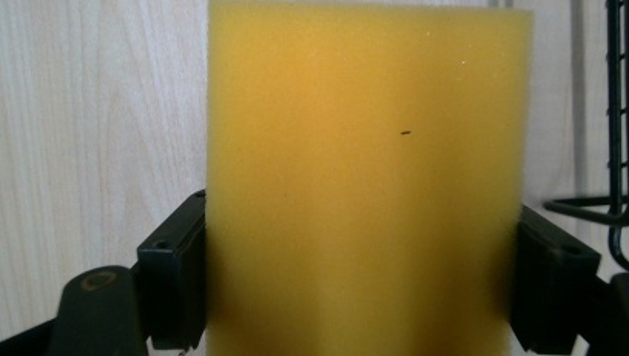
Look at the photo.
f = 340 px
Comparing the spot at (8, 281) with the spot at (343, 117), the object at greater depth is the spot at (8, 281).
From the viewpoint of this photo, the rack @ (615, 134) is 15 cm away.
The z-distance from the camera to the spot at (330, 210) is 6 cm.
Seen from the camera, the spot at (173, 253) lies at a depth of 6 cm.
When the spot at (534, 62) and the spot at (515, 228) are compared by camera distance, the farther is the spot at (534, 62).
Measured from the camera, the spot at (179, 319) is 6 cm away.
